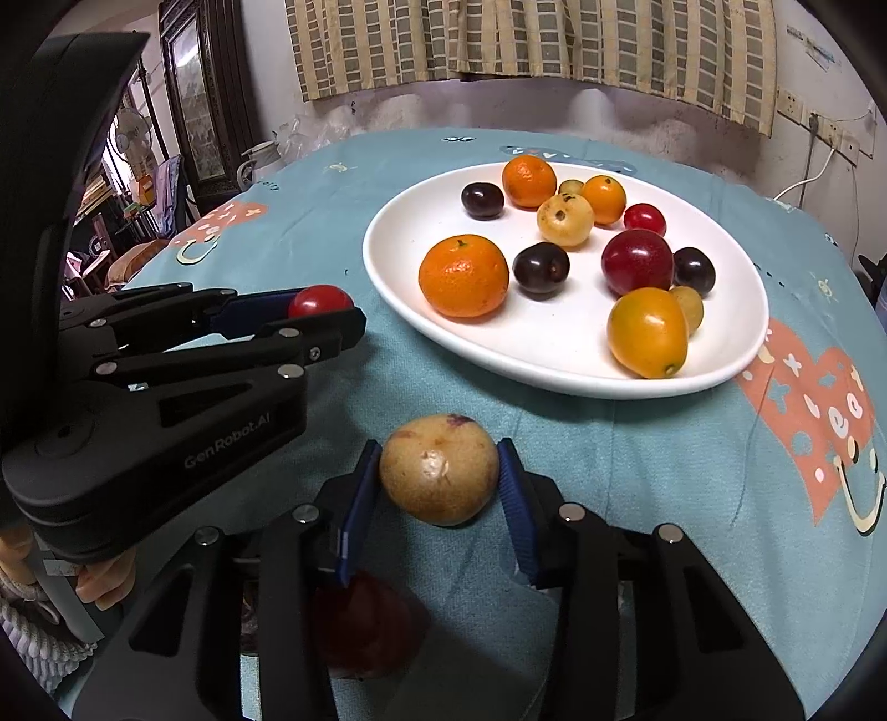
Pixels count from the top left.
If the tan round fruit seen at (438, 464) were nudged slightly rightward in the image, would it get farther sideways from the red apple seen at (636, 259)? No.
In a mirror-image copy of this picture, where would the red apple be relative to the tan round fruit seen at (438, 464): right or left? Left.
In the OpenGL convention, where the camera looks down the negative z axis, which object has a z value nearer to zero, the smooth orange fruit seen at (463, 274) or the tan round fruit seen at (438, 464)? The tan round fruit.
